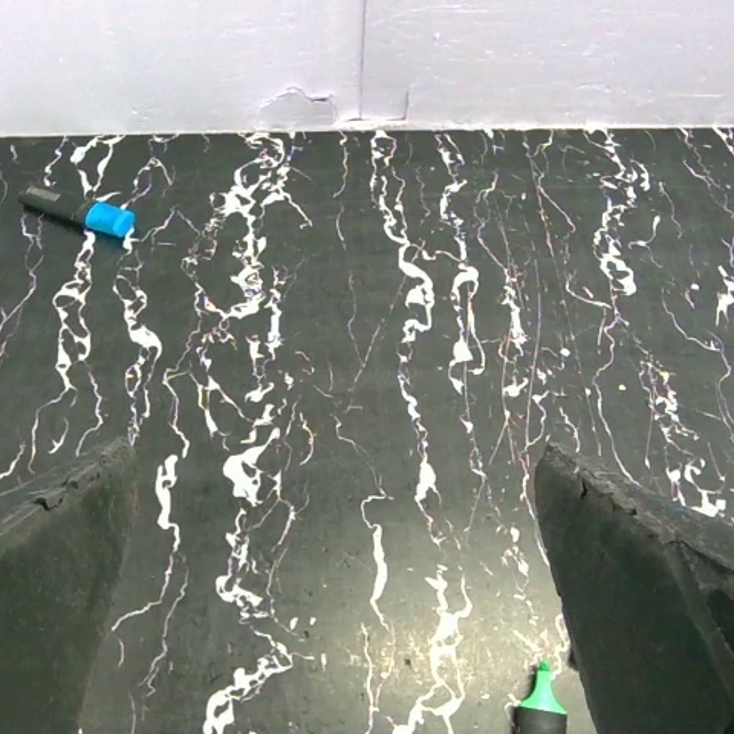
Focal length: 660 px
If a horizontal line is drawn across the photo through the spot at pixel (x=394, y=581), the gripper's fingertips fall above it.
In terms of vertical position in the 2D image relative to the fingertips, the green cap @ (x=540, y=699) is further down.
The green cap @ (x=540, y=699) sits 0.312m from the gripper's fingertips.
